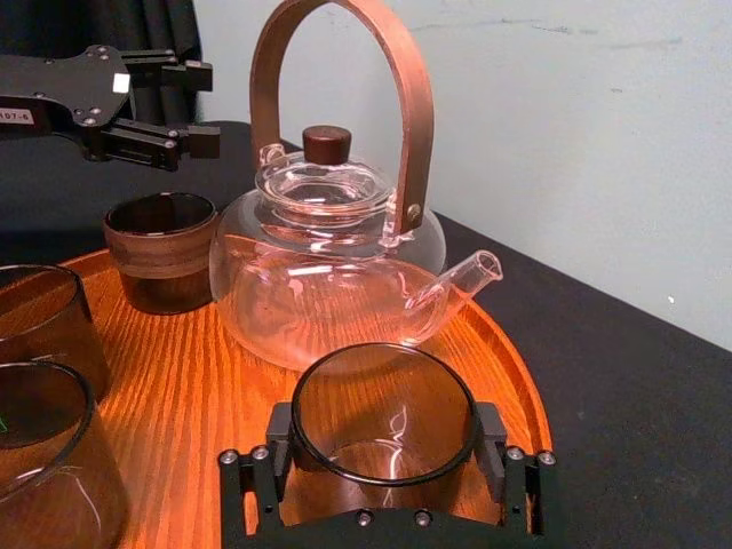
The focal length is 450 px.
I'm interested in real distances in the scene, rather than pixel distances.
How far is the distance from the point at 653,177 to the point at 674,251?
0.179 ft

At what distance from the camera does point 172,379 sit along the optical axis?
9.78 inches

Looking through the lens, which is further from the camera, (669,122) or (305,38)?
(305,38)

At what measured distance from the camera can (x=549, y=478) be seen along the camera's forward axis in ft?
0.475

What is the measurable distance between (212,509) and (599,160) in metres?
0.344

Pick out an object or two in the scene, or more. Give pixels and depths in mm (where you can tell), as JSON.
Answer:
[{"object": "tray", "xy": [195, 378], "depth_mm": 250}, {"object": "glass", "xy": [383, 412]}]

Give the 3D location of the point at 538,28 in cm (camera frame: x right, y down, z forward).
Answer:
(13.3, -19.8, 34.9)

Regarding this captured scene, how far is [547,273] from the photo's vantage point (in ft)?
1.256

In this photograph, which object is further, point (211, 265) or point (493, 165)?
point (493, 165)

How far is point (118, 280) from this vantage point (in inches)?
12.98

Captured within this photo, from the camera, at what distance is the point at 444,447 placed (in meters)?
0.184

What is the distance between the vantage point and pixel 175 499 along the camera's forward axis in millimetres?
189

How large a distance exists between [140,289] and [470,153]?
316mm

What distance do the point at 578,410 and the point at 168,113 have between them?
3.130 ft

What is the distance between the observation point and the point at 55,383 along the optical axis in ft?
0.567

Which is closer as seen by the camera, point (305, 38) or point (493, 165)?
point (493, 165)

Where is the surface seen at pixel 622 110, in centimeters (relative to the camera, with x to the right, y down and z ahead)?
(18.2, -12.3, 31.9)

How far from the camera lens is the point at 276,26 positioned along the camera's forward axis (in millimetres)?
235
